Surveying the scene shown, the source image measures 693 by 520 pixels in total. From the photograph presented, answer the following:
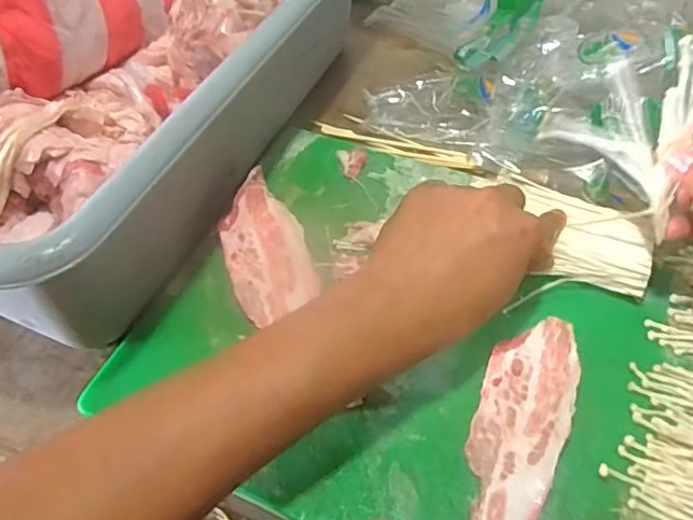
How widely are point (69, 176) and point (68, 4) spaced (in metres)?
0.135

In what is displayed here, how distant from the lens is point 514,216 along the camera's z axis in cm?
36.7

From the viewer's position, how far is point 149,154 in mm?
349

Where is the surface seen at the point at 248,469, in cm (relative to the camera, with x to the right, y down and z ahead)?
(-4.7, 9.7, 30.3)

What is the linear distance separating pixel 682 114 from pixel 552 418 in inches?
7.68

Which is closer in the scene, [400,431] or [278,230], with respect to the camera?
[400,431]

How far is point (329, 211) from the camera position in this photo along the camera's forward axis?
1.634 feet

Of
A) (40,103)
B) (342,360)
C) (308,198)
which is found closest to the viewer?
(342,360)

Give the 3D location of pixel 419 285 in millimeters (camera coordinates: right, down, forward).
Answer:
(39, 12, 342)

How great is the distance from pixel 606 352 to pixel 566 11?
41.0cm

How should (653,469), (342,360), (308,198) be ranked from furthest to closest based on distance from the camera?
(308,198) → (653,469) → (342,360)

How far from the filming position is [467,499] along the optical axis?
361mm

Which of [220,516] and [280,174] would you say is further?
[280,174]

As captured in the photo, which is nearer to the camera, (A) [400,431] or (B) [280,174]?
(A) [400,431]

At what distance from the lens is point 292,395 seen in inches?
12.14

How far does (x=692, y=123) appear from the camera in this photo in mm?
368

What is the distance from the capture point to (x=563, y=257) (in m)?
0.439

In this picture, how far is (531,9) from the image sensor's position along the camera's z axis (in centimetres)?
60.4

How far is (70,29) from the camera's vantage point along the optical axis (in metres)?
0.447

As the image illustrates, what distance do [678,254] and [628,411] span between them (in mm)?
140

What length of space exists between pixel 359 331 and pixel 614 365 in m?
0.185

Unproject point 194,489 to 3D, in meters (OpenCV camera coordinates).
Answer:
(-0.069, 0.101, 0.288)

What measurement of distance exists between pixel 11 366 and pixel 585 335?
15.33 inches
